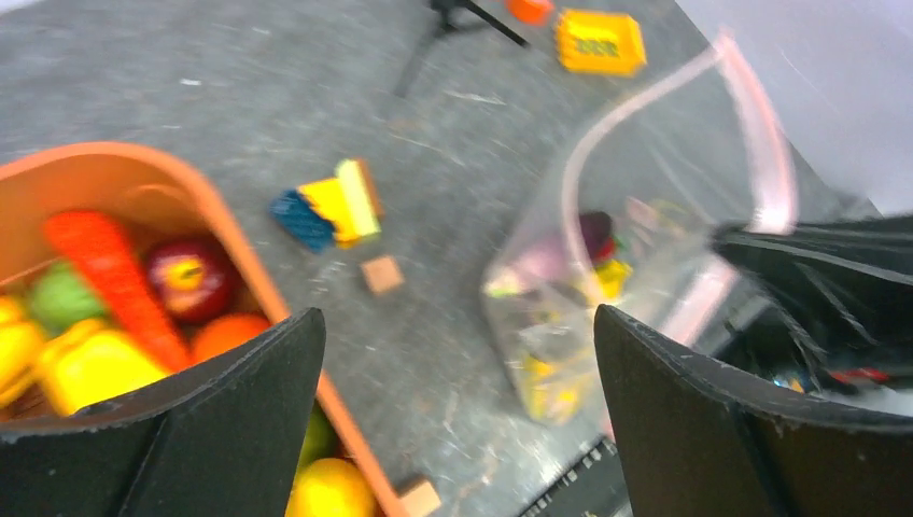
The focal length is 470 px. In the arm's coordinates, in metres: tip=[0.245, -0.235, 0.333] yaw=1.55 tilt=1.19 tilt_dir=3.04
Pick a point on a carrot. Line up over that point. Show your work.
Carrot: at (84, 234)
Where the gripper would land: (393, 376)
Offset right in the image ≈ -0.222 m
Offset up in the image ≈ 0.085 m
Image right, in the arm's axes = (cos(yaw), sin(yaw)) = (cos(1.55), sin(1.55)) = (0.021, 1.000)
Image up, in the arm's axes = (-sin(yaw), cos(yaw)) = (-1.000, 0.021)
Move = offset right × image right + offset up × image up = -0.222 × (0.021, 1.000) + 0.085 × (-1.000, 0.021) = (-0.090, -0.220) m
New position = tip + move = (0.245, -0.235) + (-0.090, -0.220) = (0.155, -0.455) m
Distance to move = √((-0.090)² + (-0.220)²) = 0.238 m
Already lined up (within 0.02 m)? 0.238 ≥ 0.02, so no
